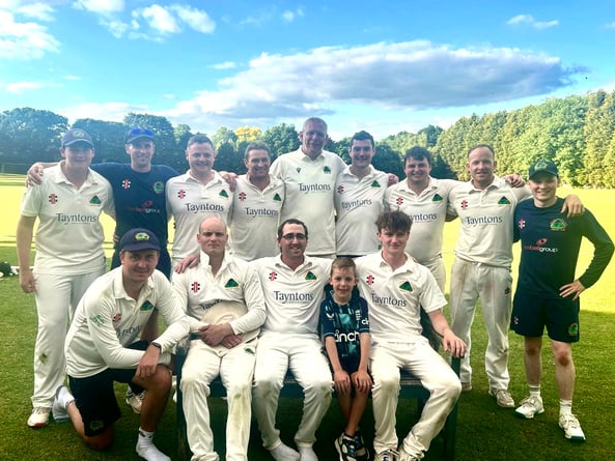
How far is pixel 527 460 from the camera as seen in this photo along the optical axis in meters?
3.79

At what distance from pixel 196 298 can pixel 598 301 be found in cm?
750

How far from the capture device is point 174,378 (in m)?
4.95

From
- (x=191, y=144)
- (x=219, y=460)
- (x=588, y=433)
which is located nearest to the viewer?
(x=219, y=460)

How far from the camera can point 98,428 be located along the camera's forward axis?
3735mm

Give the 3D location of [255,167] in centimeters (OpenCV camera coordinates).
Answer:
(-56, -68, 514)

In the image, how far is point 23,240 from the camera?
14.0 feet

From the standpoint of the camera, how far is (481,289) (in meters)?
4.89

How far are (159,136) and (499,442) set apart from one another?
213 feet

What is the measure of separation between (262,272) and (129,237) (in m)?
1.26

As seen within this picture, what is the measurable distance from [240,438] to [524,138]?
84447 mm

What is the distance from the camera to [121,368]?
12.1 ft

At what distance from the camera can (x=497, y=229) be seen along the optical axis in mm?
4812

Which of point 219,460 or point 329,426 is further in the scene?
point 329,426

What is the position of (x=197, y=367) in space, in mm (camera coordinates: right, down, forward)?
(-836, 1040, 3643)

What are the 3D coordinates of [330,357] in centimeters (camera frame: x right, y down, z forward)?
(18, 103, 388)

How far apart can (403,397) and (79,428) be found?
8.41 ft

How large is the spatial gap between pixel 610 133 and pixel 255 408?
240 feet

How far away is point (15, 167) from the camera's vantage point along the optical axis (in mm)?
65180

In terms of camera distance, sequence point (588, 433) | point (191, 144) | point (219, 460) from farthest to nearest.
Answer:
point (191, 144), point (588, 433), point (219, 460)

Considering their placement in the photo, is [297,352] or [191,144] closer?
[297,352]

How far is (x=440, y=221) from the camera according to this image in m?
5.14

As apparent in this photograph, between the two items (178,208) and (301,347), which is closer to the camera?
(301,347)
